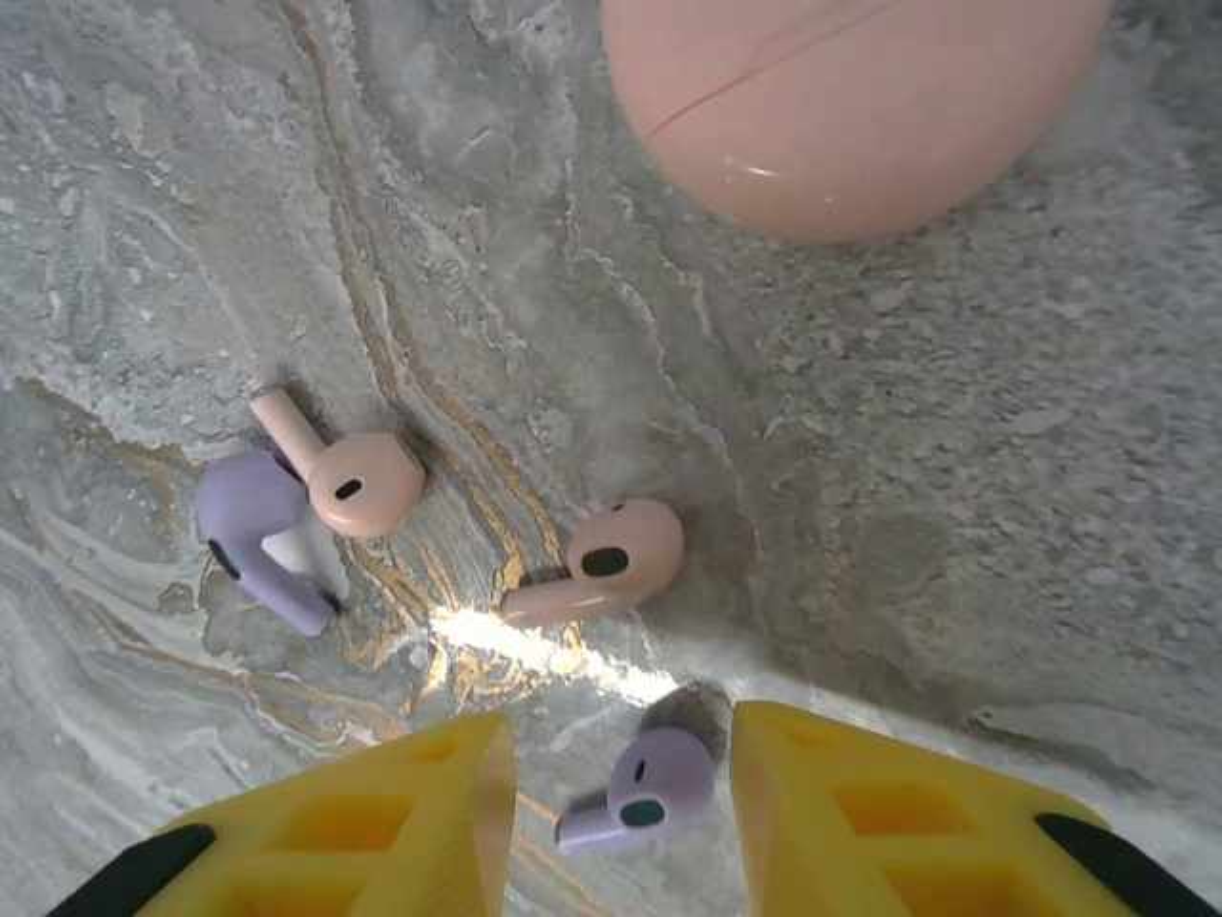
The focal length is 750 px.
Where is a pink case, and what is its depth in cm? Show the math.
Pixel: (850, 106)
Endpoints: (629, 121), (1051, 121)
Span in pixels = 1051 − 629 = 422 px
Actual span ≈ 4.2 cm
Distance = focal length × actual span / span in pixels = 750 × 4.2 / 422 = 7.5 cm
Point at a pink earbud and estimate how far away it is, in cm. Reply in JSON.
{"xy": [608, 558], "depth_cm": 9.3}
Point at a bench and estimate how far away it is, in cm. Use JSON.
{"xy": [993, 497], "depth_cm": 9.2}
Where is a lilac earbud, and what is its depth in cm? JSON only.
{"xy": [640, 791], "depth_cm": 10.1}
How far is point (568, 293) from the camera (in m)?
0.104
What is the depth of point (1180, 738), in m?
0.090
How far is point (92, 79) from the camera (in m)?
0.123
